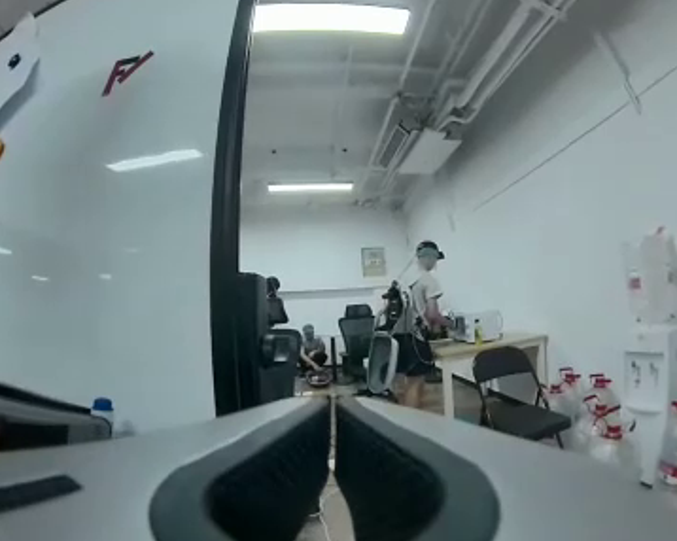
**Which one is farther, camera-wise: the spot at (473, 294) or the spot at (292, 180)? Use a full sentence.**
Ranking the spot at (473, 294) and the spot at (292, 180) by depth, the farther comes out as the spot at (292, 180).

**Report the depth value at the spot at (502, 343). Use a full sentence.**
The estimated depth of the spot at (502, 343) from the camera is 2.1 m.

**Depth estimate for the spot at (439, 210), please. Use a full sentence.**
The camera sees the spot at (439, 210) at a depth of 4.0 m.

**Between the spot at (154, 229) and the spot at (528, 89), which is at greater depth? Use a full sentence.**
Of the spot at (154, 229) and the spot at (528, 89), the more distant from the viewpoint is the spot at (528, 89).

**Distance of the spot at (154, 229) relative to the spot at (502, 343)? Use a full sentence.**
Measured in 3D, the distance from the spot at (502, 343) to the spot at (154, 229) is 2.5 m.

